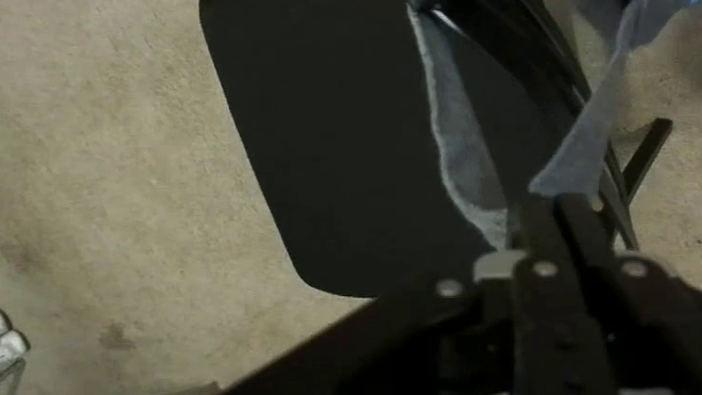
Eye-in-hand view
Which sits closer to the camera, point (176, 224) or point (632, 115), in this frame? Point (632, 115).
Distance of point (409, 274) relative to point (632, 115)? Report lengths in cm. 52.9 centimetres.
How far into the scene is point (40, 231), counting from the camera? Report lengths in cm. 204.0 centimetres.
